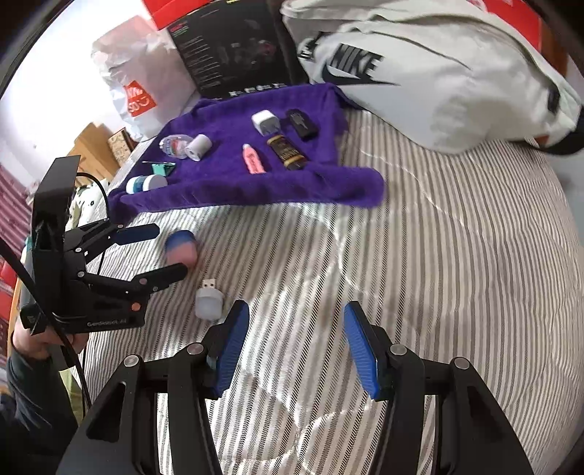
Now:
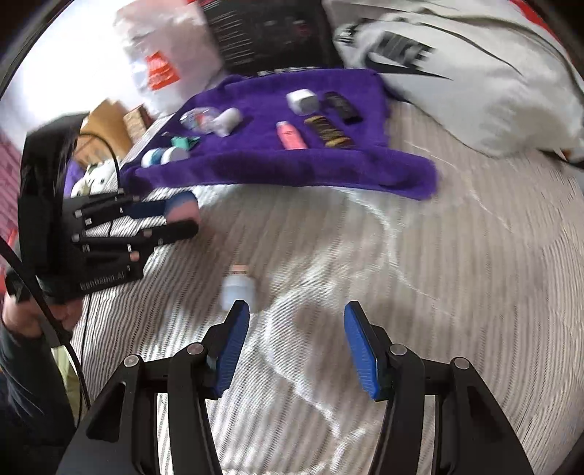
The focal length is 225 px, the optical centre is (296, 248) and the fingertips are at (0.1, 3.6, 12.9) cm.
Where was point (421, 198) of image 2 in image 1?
[370, 207]
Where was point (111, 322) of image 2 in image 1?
[110, 338]
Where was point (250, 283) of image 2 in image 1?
[218, 295]
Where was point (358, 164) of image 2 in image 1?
[306, 183]
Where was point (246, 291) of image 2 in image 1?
[216, 302]
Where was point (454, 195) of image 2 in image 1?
[405, 200]
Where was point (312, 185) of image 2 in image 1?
[271, 203]
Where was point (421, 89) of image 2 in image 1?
[375, 97]
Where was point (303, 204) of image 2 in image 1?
[263, 220]
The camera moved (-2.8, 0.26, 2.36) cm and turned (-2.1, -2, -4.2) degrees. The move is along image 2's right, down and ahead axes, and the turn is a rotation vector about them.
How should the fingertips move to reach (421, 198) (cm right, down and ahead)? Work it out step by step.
Match in image 1: (370, 207)
Lens distortion: too large to triangulate
Depth ≈ 16.2 cm
Right of the camera ≈ 10.3 cm
Down from the camera ≈ -4.1 cm
Offset = (right, down, depth) - fingertips = (10.3, -4.1, 16.2) - (0.1, 3.6, 12.9) = (10.2, -7.7, 3.3) cm
Is that point where the fingertips would close? no
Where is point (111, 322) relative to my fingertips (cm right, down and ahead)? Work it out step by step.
Match in image 1: (110, 338)
Lens distortion: too large to triangulate
Depth ≈ 17.9 cm
Right of the camera ≈ -21.1 cm
Down from the camera ≈ 8.4 cm
Offset = (right, down, depth) - fingertips = (-21.1, 8.4, 17.9) - (0.1, 3.6, 12.9) = (-21.2, 4.8, 5.0) cm
Is that point where the fingertips would close? no
